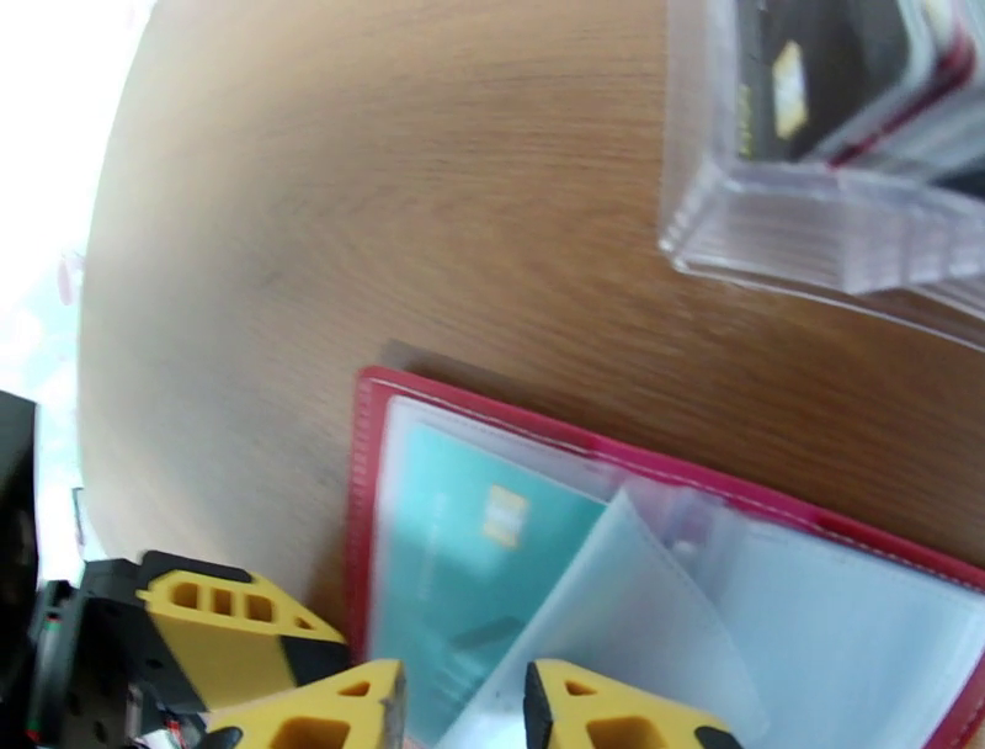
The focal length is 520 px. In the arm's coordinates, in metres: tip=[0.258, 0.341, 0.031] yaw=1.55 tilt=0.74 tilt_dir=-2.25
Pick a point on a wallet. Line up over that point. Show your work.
Wallet: pixel (517, 536)
Spot straight below the gripper: (515, 652)
Gap right in the picture ≈ -0.005 m
Gap up in the picture ≈ 0.022 m
Picture right, in the arm's axes = (cos(yaw), sin(yaw)) = (cos(1.55), sin(1.55)) = (0.021, 1.000)
Picture up, in the arm's axes = (-sin(yaw), cos(yaw)) = (-1.000, 0.021)
Move = gap right × picture right + gap up × picture up = -0.005 × (0.021, 1.000) + 0.022 × (-1.000, 0.021) = (-0.022, -0.005) m
Target = tip + move = (0.258, 0.341) + (-0.022, -0.005) = (0.236, 0.336) m
Distance to move = √((-0.022)² + (-0.005)²) = 0.023 m
Lined up to begin with (within 0.02 m)? 0.023 ≥ 0.02, so no
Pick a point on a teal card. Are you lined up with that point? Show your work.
Teal card: pixel (480, 534)
Spot straight below the gripper: (515, 652)
Gap right in the picture ≈ -0.014 m
Gap up in the picture ≈ 0.022 m
Picture right, in the arm's axes = (cos(yaw), sin(yaw)) = (cos(1.55), sin(1.55)) = (0.021, 1.000)
Picture up, in the arm's axes = (-sin(yaw), cos(yaw)) = (-1.000, 0.021)
Move = gap right × picture right + gap up × picture up = -0.014 × (0.021, 1.000) + 0.022 × (-1.000, 0.021) = (-0.022, -0.014) m
Target = tip + move = (0.258, 0.341) + (-0.022, -0.014) = (0.236, 0.327) m
Distance to move = √((-0.022)² + (-0.014)²) = 0.026 m
Lined up (within 0.02 m)? 0.026 ≥ 0.02, so no
